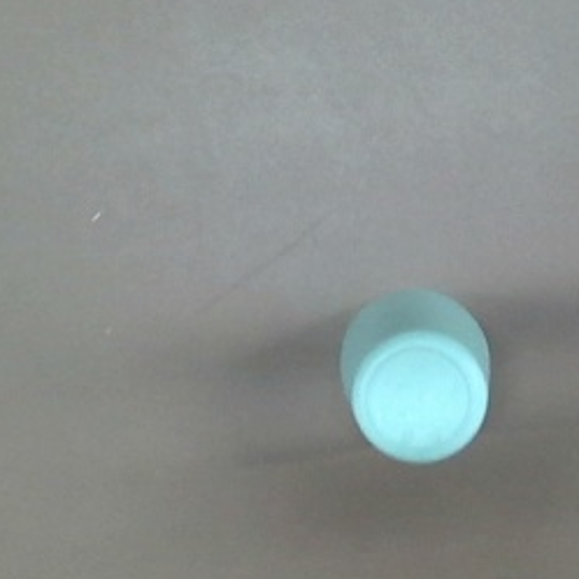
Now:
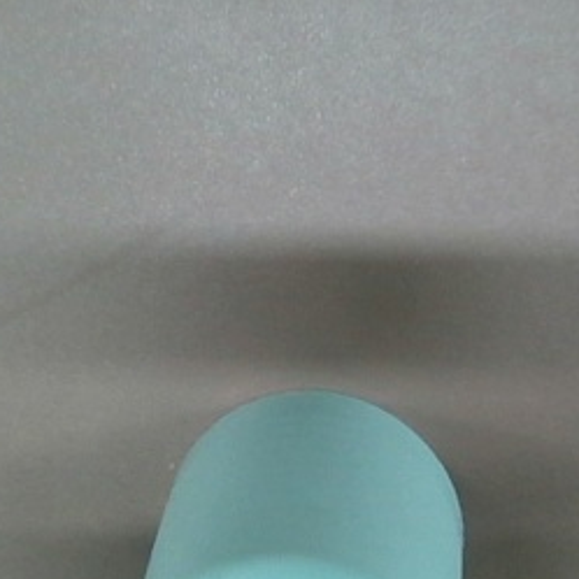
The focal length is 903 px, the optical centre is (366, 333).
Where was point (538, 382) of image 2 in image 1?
[514, 269]
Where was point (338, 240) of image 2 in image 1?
[406, 214]
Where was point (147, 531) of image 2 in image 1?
[332, 373]
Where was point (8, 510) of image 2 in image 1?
[261, 373]
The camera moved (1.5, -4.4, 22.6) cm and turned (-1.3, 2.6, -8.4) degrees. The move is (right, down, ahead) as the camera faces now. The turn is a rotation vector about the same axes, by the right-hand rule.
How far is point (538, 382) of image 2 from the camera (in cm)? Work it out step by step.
Match in image 1: (514, 269)
Lens distortion: small
Without the rotation = (514, 269) rotated by (1.3, -2.6, 8.4) degrees = (482, 268)
Parallax in y = 268 - 382 = -114 px
Pixels from centre = 268 - 333 = -65 px
Depth = (focal length * move down - pixels from centre * move ahead) / parallax = (903 * (-4.4) - (-65) * 22.6) / (-114) = (-3973.2 - (-1469)) / (-114) = -2504.2 / (-114) = 22.0 cm
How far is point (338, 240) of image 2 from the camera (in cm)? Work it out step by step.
Match in image 1: (406, 214)
Lens distortion: small
Without the rotation = (406, 214) rotated by (1.3, -2.6, 8.4) degrees = (384, 197)
Parallax in x = 384 - 338 = 46 px
Pixels from centre = 384 - 366 = 18 px
Depth = (focal length * move right - pixels from centre * move ahead) / parallax = (903 * 1.5 - 18 * 22.6) / 46 = (1354.5 - 406.8) / 46 = 947.7 / 46 = 20.6 cm
